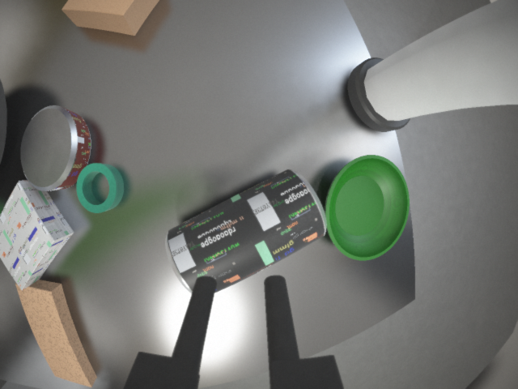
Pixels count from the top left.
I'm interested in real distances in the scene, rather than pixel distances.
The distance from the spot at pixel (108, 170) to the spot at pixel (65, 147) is 49 mm.
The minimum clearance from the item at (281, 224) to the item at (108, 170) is 62 mm.
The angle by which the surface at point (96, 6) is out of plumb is 89 degrees.
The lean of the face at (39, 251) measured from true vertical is 89 degrees.
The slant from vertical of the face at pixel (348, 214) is 90 degrees.
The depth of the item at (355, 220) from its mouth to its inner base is 22 mm.
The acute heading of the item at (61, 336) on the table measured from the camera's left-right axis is 90 degrees.
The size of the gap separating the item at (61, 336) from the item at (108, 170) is 117 mm.
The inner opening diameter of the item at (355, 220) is 103 mm.
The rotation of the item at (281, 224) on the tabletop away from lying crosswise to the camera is 26 degrees.
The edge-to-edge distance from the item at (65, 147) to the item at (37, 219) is 6 mm.
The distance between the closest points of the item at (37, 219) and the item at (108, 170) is 42 mm.
